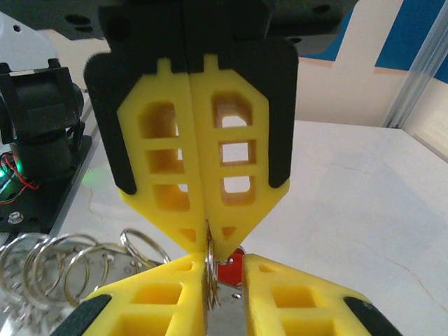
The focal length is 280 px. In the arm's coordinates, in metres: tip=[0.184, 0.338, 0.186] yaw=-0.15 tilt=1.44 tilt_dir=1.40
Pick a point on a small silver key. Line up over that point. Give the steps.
Small silver key: pixel (211, 280)
Spot straight below the gripper: (226, 266)
Offset right in the image ≈ -0.005 m
Offset up in the image ≈ -0.007 m
Image right, in the arm's axes = (cos(yaw), sin(yaw)) = (cos(-0.15), sin(-0.15)) = (0.989, -0.149)
Image up, in the arm's axes = (-sin(yaw), cos(yaw)) = (0.149, 0.989)
Move = offset right · image right + offset up · image up = -0.005 · (0.989, -0.149) + (-0.007) · (0.149, 0.989) = (-0.006, -0.006) m
New position = tip + move = (0.184, 0.338) + (-0.006, -0.006) = (0.178, 0.332) m
Distance to move = √((-0.006)² + (-0.006)²) = 0.008 m
Lined up before moving (within 0.02 m)? 0.008 < 0.02, so yes
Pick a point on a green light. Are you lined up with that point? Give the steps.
Green light: pixel (18, 167)
Spot straight below the gripper: (226, 266)
Offset right in the image ≈ -0.235 m
Offset up in the image ≈ 0.215 m
Image right, in the arm's axes = (cos(yaw), sin(yaw)) = (cos(-0.15), sin(-0.15)) = (0.989, -0.149)
Image up, in the arm's axes = (-sin(yaw), cos(yaw)) = (0.149, 0.989)
Move = offset right · image right + offset up · image up = -0.235 · (0.989, -0.149) + 0.215 · (0.149, 0.989) = (-0.200, 0.248) m
New position = tip + move = (0.184, 0.338) + (-0.200, 0.248) = (-0.016, 0.586) m
Distance to move = √((-0.200)² + 0.248²) = 0.319 m
Lined up (within 0.02 m)? 0.319 ≥ 0.02, so no
